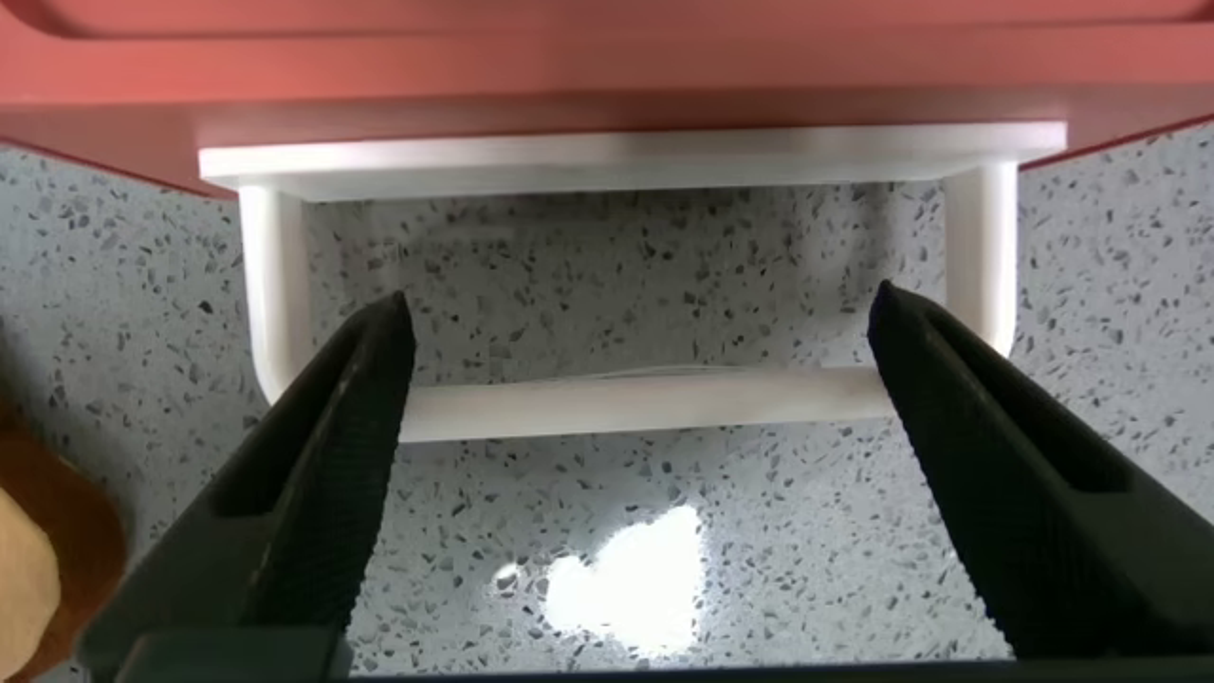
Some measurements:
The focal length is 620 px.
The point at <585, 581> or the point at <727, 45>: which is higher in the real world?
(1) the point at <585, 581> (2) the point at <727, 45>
(2)
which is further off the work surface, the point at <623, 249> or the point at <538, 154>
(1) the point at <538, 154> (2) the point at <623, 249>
(1)
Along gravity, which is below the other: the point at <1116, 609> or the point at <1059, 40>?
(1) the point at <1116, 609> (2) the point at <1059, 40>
(2)
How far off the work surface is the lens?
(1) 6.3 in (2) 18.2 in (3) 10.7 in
(1)
